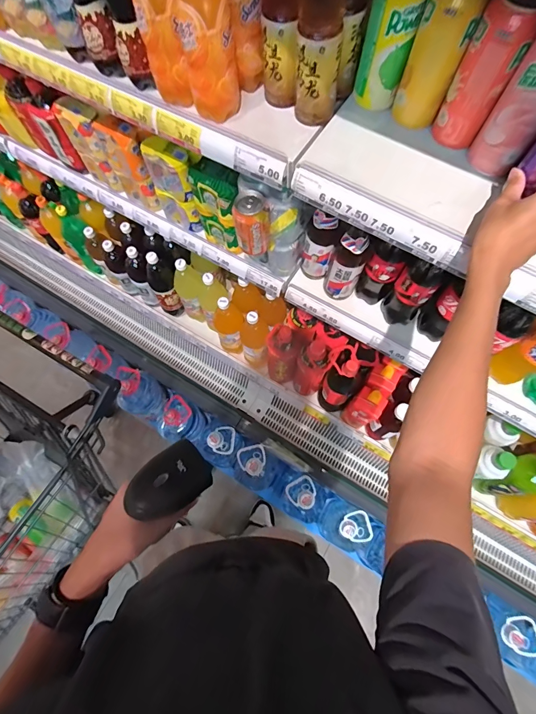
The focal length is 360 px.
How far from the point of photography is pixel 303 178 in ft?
1.69

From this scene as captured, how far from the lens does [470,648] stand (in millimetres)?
213

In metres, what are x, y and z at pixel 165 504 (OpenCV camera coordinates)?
(-0.110, 0.158, 0.381)

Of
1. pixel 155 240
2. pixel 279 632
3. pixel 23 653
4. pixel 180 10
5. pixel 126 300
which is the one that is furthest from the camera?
pixel 126 300

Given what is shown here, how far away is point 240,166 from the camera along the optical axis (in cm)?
55.7

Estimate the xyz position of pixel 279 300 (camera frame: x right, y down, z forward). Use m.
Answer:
(0.032, -0.159, 1.004)

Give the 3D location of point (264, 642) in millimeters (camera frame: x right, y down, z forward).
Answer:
(-3, 216, 269)

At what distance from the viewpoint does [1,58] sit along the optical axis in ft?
2.17

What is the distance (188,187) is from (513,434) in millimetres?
944

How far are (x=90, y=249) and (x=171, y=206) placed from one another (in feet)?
1.51

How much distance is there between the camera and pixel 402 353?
0.78 metres

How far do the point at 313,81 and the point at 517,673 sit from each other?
1670 mm

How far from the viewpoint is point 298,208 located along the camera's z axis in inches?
25.11

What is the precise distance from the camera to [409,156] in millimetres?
529

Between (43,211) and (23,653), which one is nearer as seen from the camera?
(23,653)

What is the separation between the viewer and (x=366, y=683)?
0.21 m

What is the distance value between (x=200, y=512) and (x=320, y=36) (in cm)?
141.7

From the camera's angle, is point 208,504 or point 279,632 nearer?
point 279,632

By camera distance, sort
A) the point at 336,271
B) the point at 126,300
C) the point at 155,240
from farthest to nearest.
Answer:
the point at 126,300 → the point at 155,240 → the point at 336,271

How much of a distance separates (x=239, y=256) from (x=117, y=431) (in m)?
1.05

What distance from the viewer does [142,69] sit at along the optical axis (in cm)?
54.1

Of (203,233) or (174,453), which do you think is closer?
(174,453)

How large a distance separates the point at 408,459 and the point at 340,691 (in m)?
0.20
